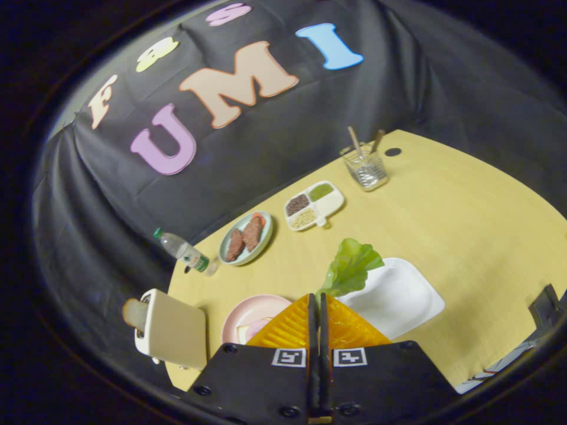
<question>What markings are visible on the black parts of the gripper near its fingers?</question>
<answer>Each side bears a square black-and-white fiducial marker.</answer>
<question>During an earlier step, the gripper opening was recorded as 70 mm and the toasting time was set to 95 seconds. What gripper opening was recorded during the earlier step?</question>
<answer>The recorded gripper opening was 70 mm.</answer>
<question>Estimate how far from the lens the spot at (x=250, y=331) is. A rough figure will do. Use a full sentence.</question>
<answer>In this image, the depth of the spot at (x=250, y=331) is roughly 303 millimetres.</answer>
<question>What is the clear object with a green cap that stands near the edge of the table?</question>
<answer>It is a clear plastic bottle.</answer>
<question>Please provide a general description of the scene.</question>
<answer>A gripper faces a light yellow table set with dishes of food, a sectioned dish of seasonings, a glass holding utensils and a white tray. A leafy green item is located near the gripper's fingers. Black fabric hangs behind the table and is decorated with large colourful letters.</answer>
